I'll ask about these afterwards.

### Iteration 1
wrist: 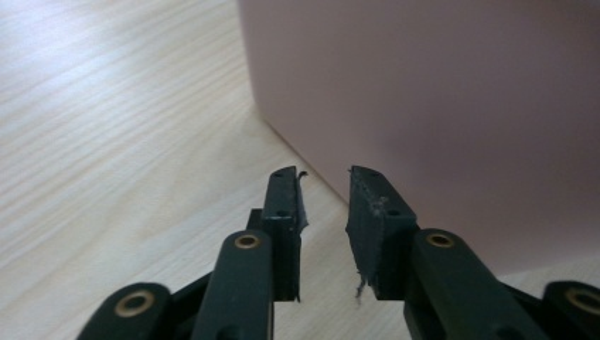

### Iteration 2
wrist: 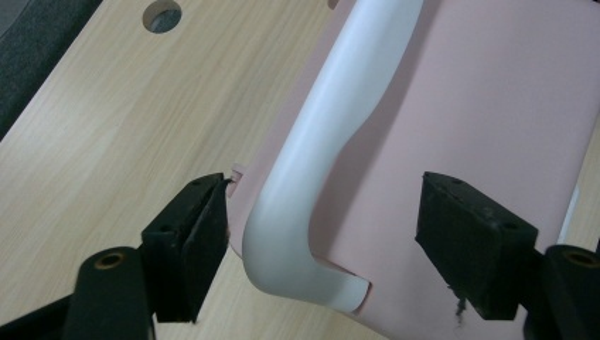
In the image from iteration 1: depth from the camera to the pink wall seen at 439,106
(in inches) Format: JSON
{"result_in": 3.2}
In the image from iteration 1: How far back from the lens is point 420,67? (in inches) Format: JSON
{"result_in": 3.1}
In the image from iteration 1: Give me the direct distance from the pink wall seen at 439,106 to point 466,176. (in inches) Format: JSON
{"result_in": 0.9}
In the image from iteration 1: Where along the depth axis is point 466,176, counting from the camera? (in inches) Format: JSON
{"result_in": 3.5}
